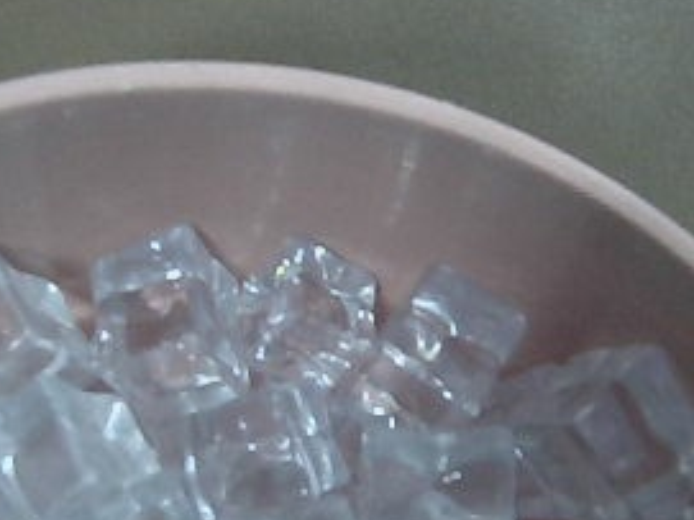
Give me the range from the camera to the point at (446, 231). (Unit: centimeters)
Its depth is about 18.4 centimeters.
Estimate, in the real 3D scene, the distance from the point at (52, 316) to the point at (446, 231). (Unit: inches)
Approximately 2.6 inches.
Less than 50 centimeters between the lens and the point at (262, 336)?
Yes.
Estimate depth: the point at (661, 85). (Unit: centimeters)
Looks like 25.6 centimeters.
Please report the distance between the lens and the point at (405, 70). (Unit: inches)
About 9.9 inches from the camera.
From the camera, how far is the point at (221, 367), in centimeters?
Its depth is about 20.1 centimeters.
